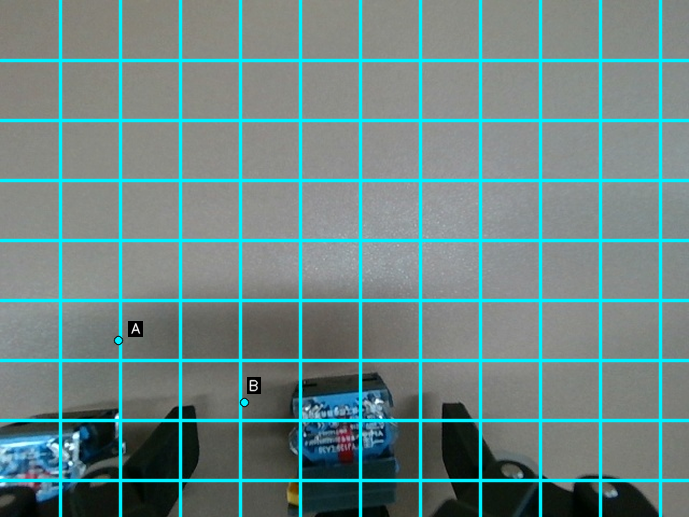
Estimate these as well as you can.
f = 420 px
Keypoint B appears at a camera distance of 16.7 centimetres.
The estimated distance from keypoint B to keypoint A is 5.6 centimetres.
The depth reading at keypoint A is 16.6 centimetres.
